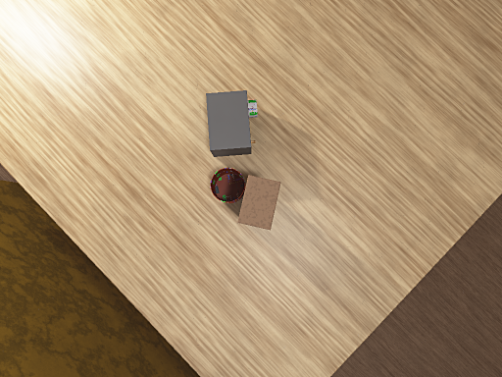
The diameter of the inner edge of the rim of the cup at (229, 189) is 0.06 metres.
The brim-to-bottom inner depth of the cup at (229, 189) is 0.06 metres.
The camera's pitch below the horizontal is 85°.
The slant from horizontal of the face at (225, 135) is 0°.
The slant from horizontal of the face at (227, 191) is 0°.
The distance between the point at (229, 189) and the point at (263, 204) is 0.21 metres.
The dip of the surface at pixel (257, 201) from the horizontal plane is 0°.
